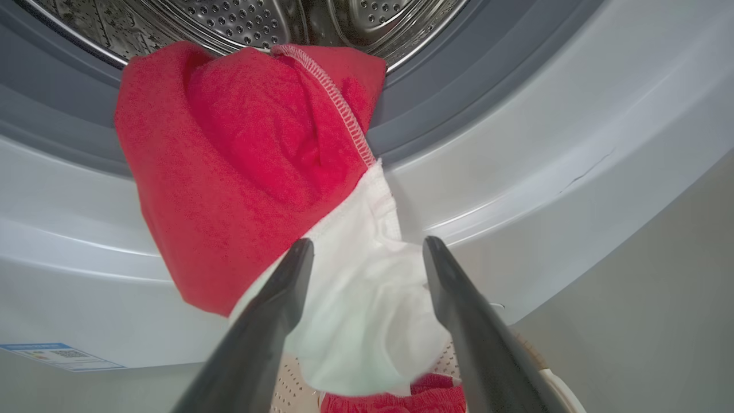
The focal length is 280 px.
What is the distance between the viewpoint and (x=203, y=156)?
127 mm

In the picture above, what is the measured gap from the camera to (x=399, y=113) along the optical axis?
16.2 centimetres

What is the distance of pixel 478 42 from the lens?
0.14 m

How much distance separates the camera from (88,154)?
134 mm

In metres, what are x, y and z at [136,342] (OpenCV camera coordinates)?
(-0.245, 0.149, 0.286)

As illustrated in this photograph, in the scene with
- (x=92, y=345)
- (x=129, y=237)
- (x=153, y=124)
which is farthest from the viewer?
(x=92, y=345)

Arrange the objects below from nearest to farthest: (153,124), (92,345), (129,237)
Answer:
1. (153,124)
2. (129,237)
3. (92,345)

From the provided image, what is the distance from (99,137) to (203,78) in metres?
0.07

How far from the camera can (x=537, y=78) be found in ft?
0.46

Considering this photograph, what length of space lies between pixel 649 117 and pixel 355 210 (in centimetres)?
16.9

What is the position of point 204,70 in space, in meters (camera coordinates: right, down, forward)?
(-0.089, -0.071, 0.150)

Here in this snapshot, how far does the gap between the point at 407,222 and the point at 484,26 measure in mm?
132

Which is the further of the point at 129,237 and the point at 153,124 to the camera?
the point at 129,237

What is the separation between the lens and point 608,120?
0.16 m

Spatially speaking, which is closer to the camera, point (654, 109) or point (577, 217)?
point (654, 109)

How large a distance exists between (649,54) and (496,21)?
81mm

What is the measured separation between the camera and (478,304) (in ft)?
0.23

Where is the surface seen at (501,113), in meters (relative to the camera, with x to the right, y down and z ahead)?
(0.074, -0.048, 0.153)

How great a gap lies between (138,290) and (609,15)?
0.33 meters

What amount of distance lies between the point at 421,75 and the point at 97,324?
0.34 m

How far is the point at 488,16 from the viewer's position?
137mm

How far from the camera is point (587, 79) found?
142 millimetres

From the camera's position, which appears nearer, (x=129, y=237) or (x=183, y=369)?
(x=129, y=237)
